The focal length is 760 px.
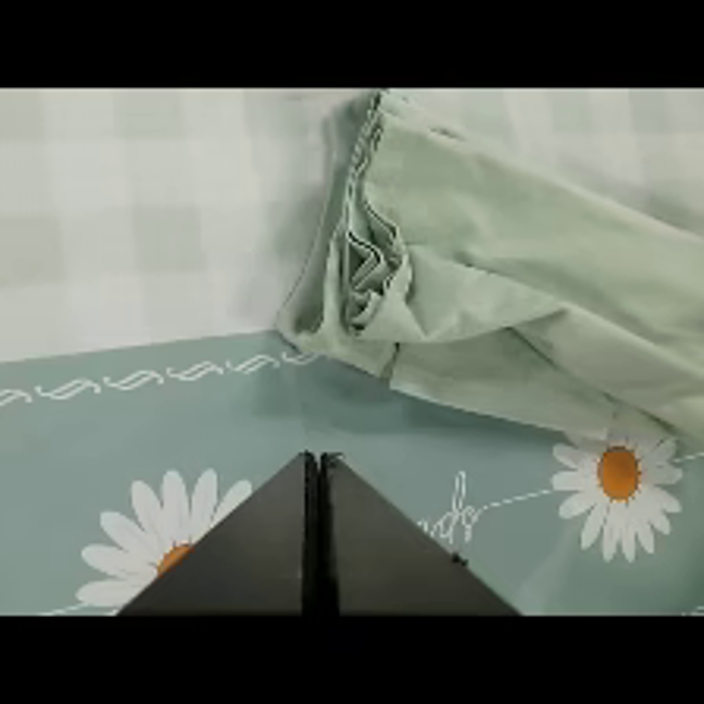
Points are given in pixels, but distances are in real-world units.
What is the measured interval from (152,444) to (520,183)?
28.7 centimetres

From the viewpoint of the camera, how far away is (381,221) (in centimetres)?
45.8

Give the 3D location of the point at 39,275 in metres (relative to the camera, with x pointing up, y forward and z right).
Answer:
(0.047, 0.397, -0.152)

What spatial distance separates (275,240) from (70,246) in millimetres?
116

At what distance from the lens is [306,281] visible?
17.96 inches

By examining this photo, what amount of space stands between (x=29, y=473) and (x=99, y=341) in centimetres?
7.7

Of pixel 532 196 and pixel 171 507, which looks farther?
pixel 532 196

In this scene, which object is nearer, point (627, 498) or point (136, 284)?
point (136, 284)

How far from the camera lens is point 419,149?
1.624 feet

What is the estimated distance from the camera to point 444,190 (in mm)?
499

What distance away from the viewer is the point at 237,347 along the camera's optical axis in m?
0.434

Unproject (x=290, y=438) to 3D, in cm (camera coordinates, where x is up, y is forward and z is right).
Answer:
(-4.3, 44.1, -2.2)

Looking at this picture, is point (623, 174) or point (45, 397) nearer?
point (45, 397)

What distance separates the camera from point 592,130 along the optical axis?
0.557 meters

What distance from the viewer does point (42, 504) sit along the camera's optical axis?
0.385 meters

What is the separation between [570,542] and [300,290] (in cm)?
25.0

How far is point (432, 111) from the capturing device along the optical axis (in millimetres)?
505

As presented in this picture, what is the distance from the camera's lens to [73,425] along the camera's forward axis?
395 millimetres

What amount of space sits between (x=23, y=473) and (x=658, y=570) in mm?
427

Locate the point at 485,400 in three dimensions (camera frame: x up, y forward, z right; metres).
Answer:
(-0.024, 0.494, 0.103)

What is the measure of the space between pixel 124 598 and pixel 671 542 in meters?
0.382
